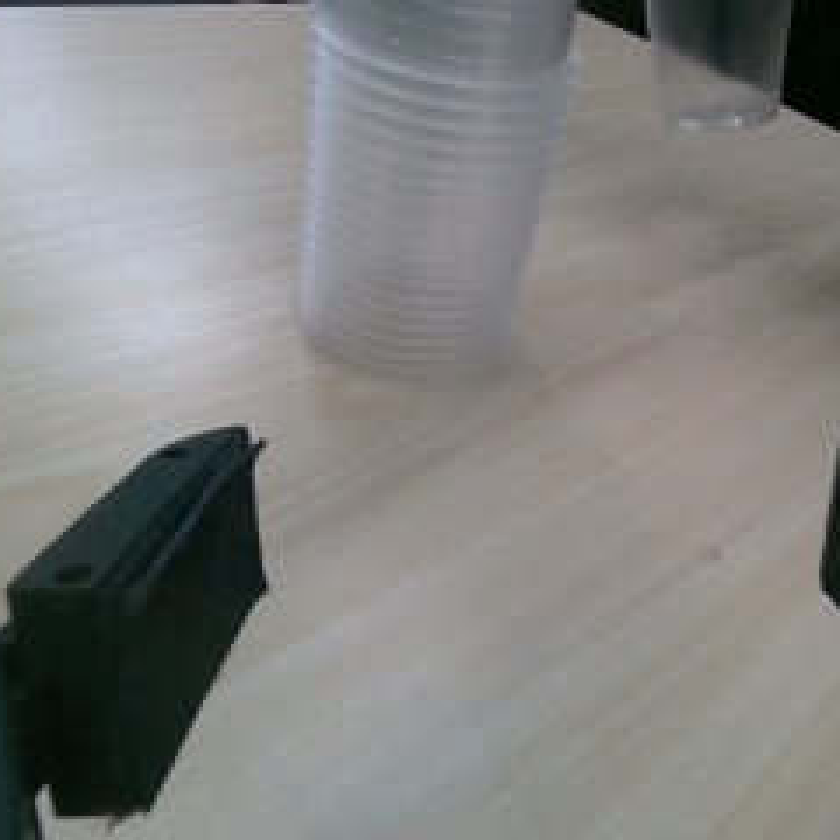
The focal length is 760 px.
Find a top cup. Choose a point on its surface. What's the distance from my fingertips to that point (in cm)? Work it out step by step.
Where the fingertips would meet: at (534, 471), depth ≈ 11.4 cm
Top cup: at (467, 40), depth ≈ 17.3 cm
Ahead = object depth - fingertip depth = 17.3 - 11.4 = 5.9 cm
Right of the fingertips ≈ -1.0 cm
Down from the fingertips ≈ -9.4 cm
Total distance = √(ahead² + right² + down²) = √(5.9² + (-1.0)² + (-9.4)²) = 11.1 cm
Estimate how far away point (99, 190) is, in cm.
28.5
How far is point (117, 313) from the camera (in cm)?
23.5
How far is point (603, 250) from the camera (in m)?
0.32
